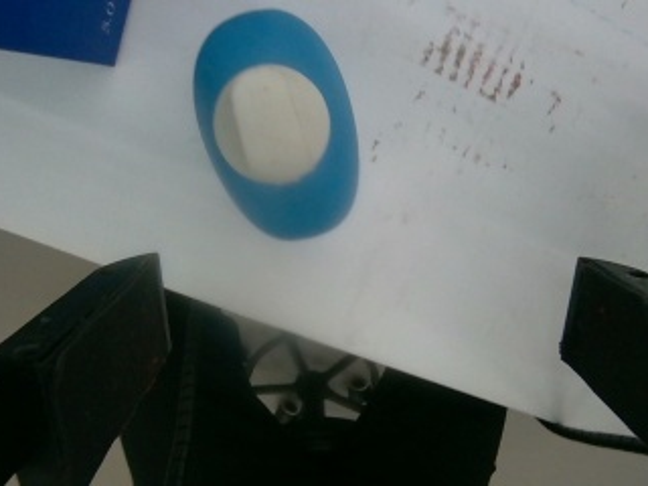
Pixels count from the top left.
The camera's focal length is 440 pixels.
The camera is separated from the bottle seen at x=278, y=122 by twelve centimetres.
Between the box seen at x=21, y=25 and the spot at x=140, y=92, the one closer to the camera is the box seen at x=21, y=25.
Along the camera's viewing axis, the spot at x=397, y=432 is forty-nine centimetres out.
Seen from the camera, the spot at x=177, y=258 lies at a depth of thirty-three centimetres.
